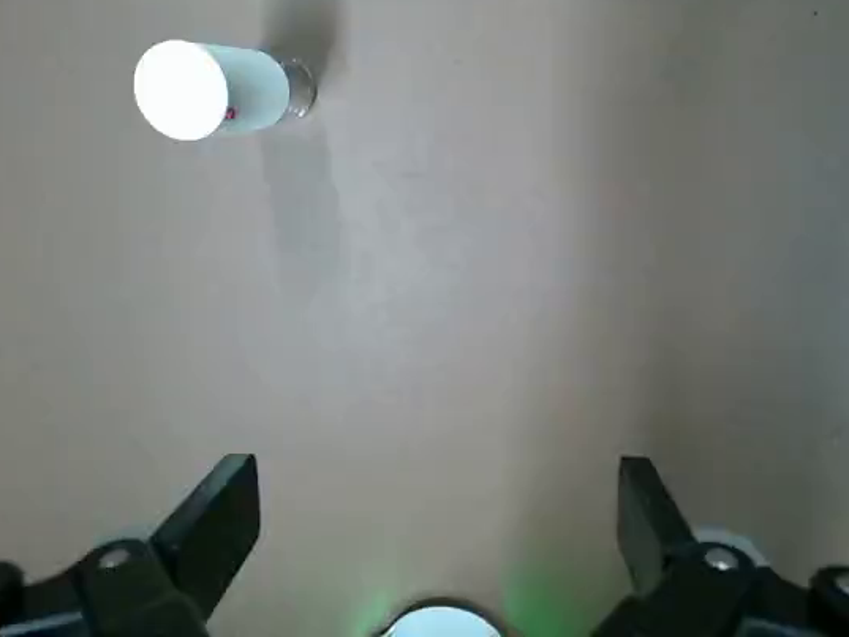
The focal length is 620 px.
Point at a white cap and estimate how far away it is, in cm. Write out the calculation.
Pixel: (182, 92)
Opposite edges: (181, 41), (181, 139)
Size in pixels = 139 - 41 = 98 px
Physical size ~ 5.8 cm
Distance = focal length * physical size / size in pixels = 620 * 5.8 / 98 = 36.7 cm
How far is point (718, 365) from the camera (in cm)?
60.0
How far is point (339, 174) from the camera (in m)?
0.562
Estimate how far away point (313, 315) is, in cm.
60.3
